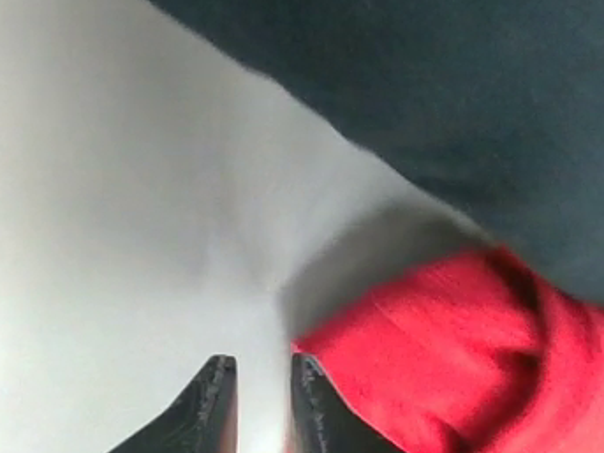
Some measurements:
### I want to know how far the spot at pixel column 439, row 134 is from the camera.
4.0 inches, roughly.

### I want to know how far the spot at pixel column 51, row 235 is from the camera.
6.1 inches, roughly.

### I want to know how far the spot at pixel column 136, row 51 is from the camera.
5.6 inches, roughly.

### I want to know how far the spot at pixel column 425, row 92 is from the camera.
3.8 inches, roughly.

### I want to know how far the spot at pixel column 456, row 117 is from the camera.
3.9 inches, roughly.

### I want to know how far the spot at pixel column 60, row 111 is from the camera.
5.7 inches, roughly.

